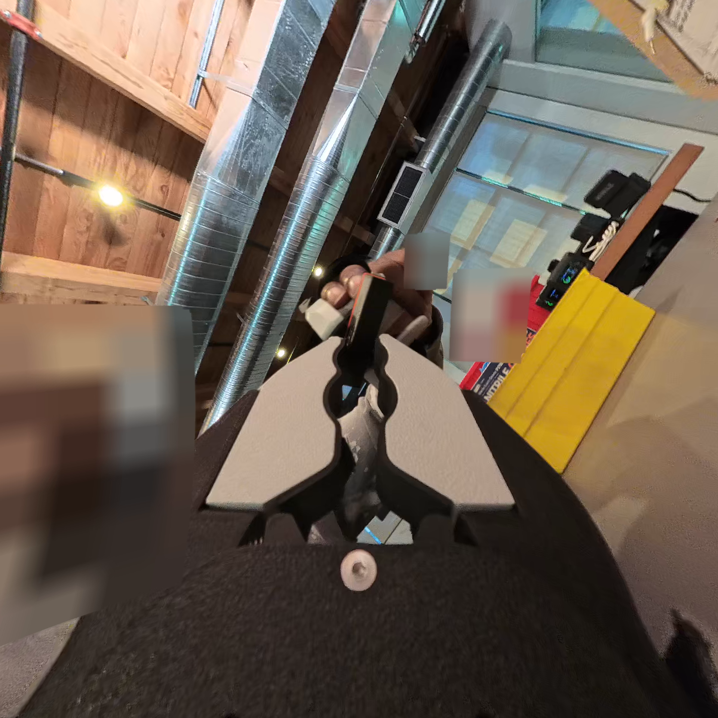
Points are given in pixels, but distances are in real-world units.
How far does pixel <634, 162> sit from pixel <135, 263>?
4946 millimetres.
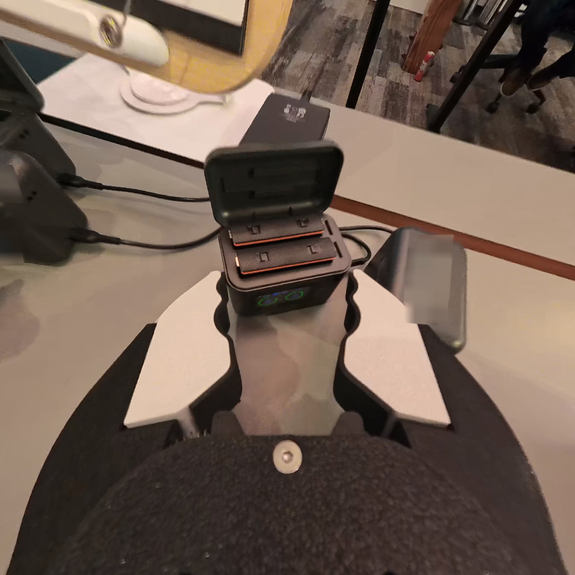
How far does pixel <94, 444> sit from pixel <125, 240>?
165 millimetres.
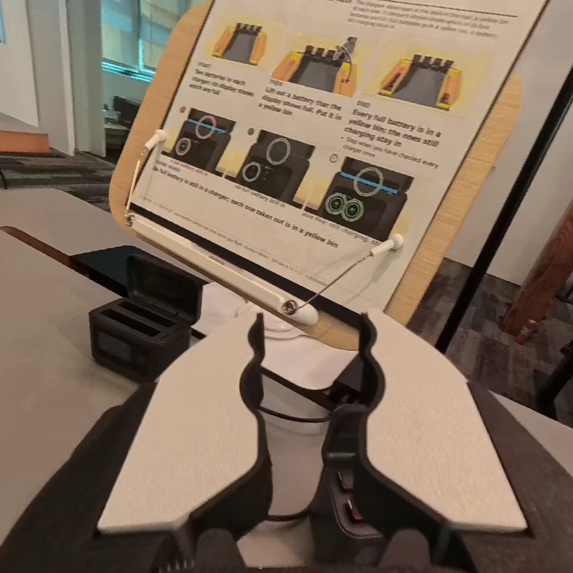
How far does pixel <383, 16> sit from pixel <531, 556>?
361 millimetres.
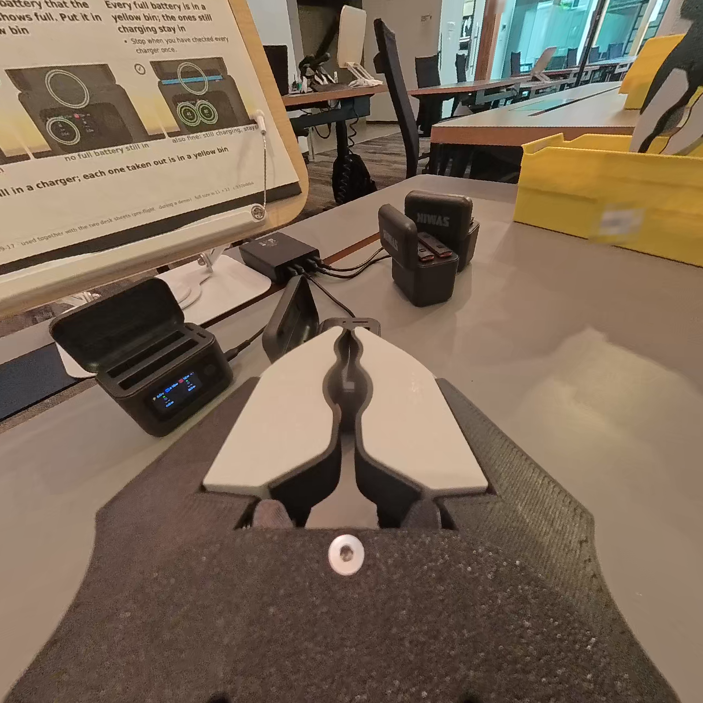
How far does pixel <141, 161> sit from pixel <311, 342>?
235 millimetres.
